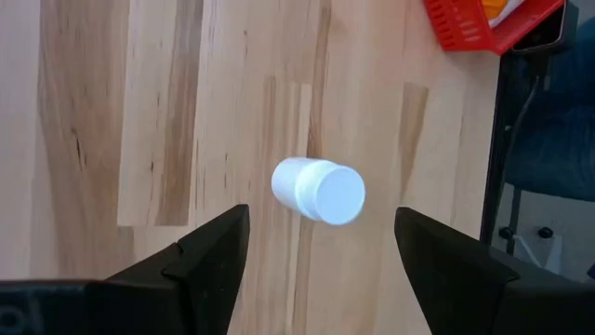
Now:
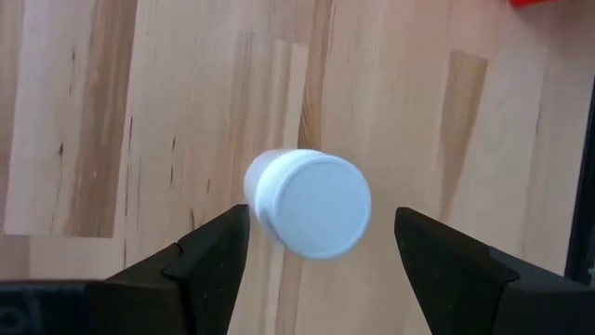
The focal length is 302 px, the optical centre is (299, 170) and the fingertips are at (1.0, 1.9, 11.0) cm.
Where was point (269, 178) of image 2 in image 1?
[305, 183]
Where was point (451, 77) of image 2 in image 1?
[404, 102]
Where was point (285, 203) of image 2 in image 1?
[319, 199]
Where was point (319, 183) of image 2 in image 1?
[338, 183]
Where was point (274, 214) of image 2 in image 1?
[316, 203]
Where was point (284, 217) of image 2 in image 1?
[319, 208]
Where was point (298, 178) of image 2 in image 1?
[325, 182]
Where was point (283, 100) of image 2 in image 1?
[296, 123]
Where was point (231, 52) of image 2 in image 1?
[261, 92]
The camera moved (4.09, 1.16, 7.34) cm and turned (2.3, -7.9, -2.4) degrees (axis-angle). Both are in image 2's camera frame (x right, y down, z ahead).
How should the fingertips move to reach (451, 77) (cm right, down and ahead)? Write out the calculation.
In image 1: (404, 102)
Lens distortion: small
Without the rotation = (404, 102) rotated by (-2.3, 7.9, 2.4) degrees = (455, 116)
Disparity in y = 116 − 77 = 39 px
Pixels from centre = 116 − 170 = -54 px
Depth = (focal length × move down − pixels from centre × move ahead) ÷ disparity = (302 × 1.16 − (-54) × 7.34) ÷ 39 = (350.32 − (-396.36)) ÷ 39 = 746.68 ÷ 39 = 19.1 cm
Right of the camera = (x − centre x) × depth ÷ focal length = (451 − 299) × 19.1 ÷ 302 = 9.6 cm
Down from the camera = (y − centre y) × depth ÷ focal length = (77 − 170) × 19.1 ÷ 302 = -5.9 cm
From the fingertips = (right, down, depth) − fingertips = (9.6, -5.9, 19.1) − (1.0, 1.9, 11.0) = (8.6, -7.8, 8.1) cm
Between the fingers? no
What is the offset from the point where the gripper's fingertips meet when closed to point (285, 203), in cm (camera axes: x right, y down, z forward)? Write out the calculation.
In image 1: (319, 199)
Lens distortion: small
Without the rotation = (319, 199) rotated by (-2.3, 7.9, 2.4) degrees = (360, 214)
Disparity in x = 360 − 285 = 75 px
Pixels from centre = 360 − 299 = 61 px
Depth = (focal length × move right − pixels from centre × move ahead) ÷ disparity = (302 × 4.09 − 61 × 7.34) ÷ 75 = (1235.18 − 447.74) ÷ 75 = 787.44 ÷ 75 = 10.5 cm
Right of the camera = (x − centre x) × depth ÷ focal length = (285 − 299) × 10.5 ÷ 302 = -0.5 cm
Down from the camera = (y − centre y) × depth ÷ focal length = (203 − 170) × 10.5 ÷ 302 = 1.1 cm
From the fingertips = (right, down, depth) − fingertips = (-0.5, 1.1, 10.5) − (1.0, 1.9, 11.0) = (-1.5, -0.8, -0.5) cm
Between the fingers? yes
